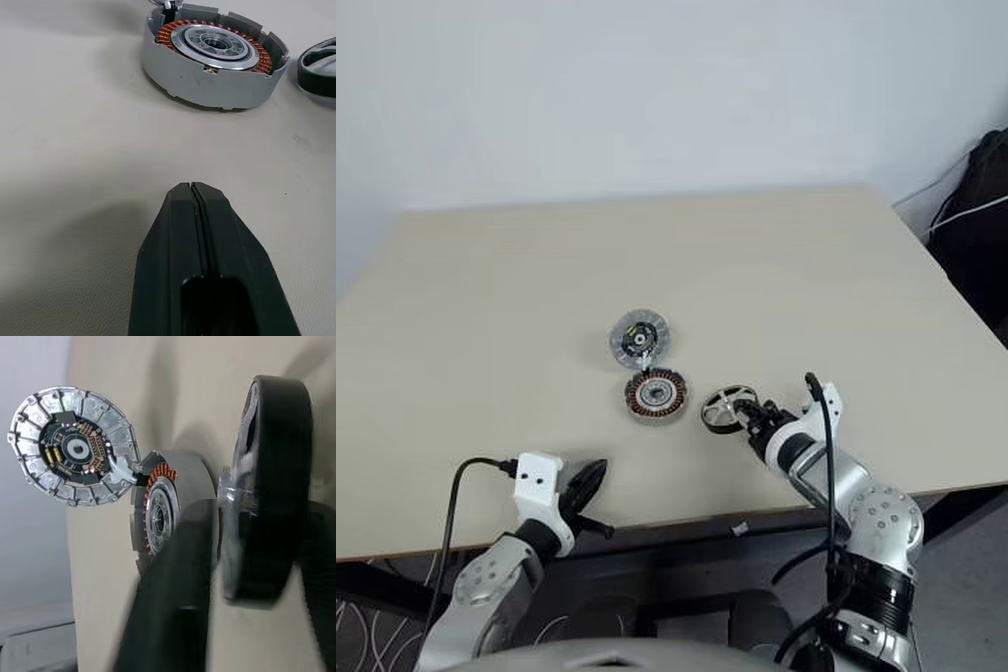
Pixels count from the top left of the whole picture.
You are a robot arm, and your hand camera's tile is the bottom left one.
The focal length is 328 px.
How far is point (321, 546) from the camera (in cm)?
7.3
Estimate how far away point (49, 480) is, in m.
0.24
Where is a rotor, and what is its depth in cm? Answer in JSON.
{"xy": [271, 481], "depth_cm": 7.3}
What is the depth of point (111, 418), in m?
0.23
